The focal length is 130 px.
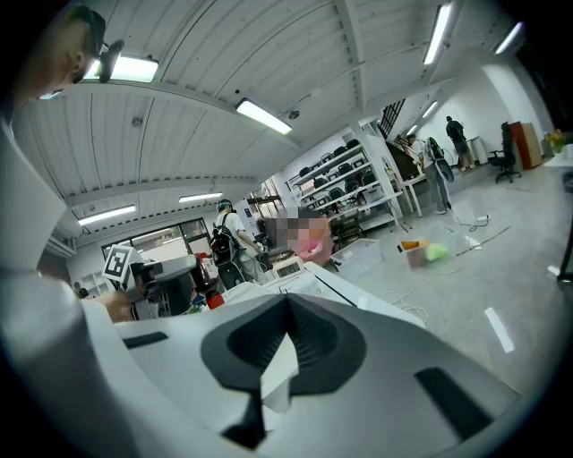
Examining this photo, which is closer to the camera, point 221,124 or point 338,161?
point 221,124

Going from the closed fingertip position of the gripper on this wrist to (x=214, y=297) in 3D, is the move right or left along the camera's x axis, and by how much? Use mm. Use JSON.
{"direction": "left", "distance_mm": 115}

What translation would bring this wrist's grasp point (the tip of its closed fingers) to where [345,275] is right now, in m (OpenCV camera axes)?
(0.786, 0.596, 1.533)

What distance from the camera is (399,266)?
50.51 inches

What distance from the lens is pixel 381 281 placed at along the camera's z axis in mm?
1254

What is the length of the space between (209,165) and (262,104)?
1.707 m

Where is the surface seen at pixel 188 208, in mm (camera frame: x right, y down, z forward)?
(-3419, -602, 4115)

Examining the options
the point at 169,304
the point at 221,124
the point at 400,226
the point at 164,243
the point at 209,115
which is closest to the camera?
the point at 169,304

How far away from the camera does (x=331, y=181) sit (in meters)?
2.919

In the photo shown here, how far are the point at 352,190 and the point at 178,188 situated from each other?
12.888 feet

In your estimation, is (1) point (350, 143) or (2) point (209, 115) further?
(1) point (350, 143)

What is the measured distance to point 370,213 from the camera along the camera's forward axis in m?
3.270

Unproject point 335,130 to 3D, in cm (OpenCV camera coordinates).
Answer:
(121.1, -236.3, 280.3)

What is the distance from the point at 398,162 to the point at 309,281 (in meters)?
7.069

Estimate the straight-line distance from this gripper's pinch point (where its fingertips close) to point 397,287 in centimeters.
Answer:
155.0

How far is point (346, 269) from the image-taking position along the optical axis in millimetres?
1602

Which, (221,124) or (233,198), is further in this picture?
(233,198)

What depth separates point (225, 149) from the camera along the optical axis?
2.375 metres

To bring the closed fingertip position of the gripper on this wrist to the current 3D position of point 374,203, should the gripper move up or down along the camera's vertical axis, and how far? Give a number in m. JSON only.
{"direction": "up", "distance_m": 0.525}

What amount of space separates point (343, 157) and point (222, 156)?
2.657 meters

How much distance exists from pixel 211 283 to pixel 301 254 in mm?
2110

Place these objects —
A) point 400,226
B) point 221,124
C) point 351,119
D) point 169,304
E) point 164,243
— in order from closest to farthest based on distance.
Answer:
point 169,304
point 221,124
point 400,226
point 351,119
point 164,243

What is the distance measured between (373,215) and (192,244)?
18.730ft

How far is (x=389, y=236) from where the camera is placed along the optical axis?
2.079 m

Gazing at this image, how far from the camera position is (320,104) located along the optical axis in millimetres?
2074

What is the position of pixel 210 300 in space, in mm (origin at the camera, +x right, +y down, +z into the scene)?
(-129, 128, 198)

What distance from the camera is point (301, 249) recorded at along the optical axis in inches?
91.30
